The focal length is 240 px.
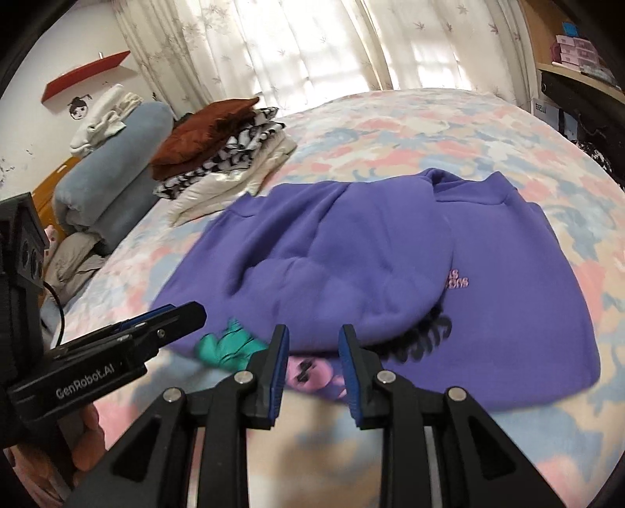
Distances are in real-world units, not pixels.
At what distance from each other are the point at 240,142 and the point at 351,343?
47.1cm

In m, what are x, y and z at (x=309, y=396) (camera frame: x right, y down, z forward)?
(-0.003, 0.100, 0.167)

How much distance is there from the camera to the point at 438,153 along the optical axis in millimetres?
388

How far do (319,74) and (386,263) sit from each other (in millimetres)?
1359

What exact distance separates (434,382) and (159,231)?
69.5 cm

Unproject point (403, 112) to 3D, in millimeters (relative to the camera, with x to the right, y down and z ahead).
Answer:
(289, -500, 610)

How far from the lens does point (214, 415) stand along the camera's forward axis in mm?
56

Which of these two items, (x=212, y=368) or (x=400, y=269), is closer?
(x=400, y=269)

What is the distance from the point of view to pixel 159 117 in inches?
27.80

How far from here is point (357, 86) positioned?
3.405 ft

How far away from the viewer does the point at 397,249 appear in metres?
0.20

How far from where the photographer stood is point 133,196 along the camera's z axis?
72.1cm

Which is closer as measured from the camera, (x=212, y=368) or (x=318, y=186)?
(x=212, y=368)

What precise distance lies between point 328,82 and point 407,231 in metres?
1.32

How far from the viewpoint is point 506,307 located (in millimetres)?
152

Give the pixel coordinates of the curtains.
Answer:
(312,42)

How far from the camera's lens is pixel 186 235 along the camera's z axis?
475mm

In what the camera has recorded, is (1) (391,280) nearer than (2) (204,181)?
Yes
